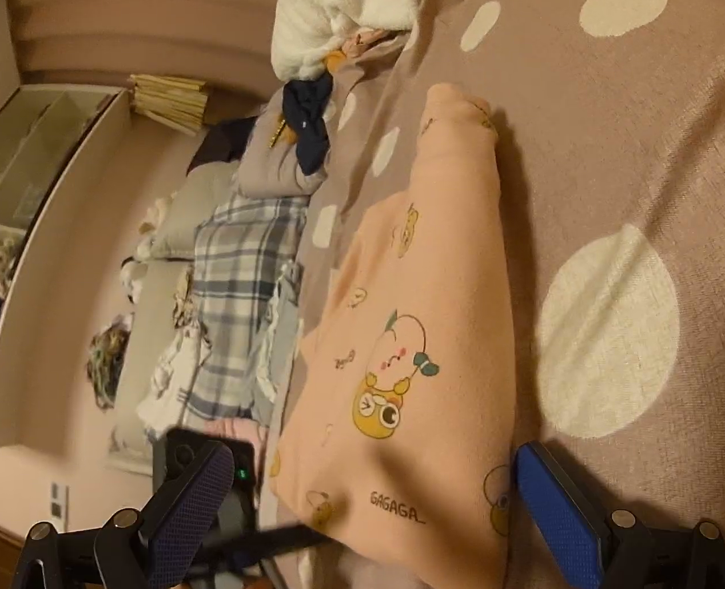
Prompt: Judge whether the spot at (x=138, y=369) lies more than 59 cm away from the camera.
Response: yes

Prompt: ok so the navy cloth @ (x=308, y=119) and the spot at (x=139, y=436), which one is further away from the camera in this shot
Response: The spot at (x=139, y=436) lies farther out.

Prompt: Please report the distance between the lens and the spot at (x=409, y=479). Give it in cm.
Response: Its depth is about 10.0 cm.

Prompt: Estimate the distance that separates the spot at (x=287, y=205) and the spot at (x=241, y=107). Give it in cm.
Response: Best guess: 93.7 cm.

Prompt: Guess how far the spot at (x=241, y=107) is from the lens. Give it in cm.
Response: The camera is 144.0 cm from the spot at (x=241, y=107).

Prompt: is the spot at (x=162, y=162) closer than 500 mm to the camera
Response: no

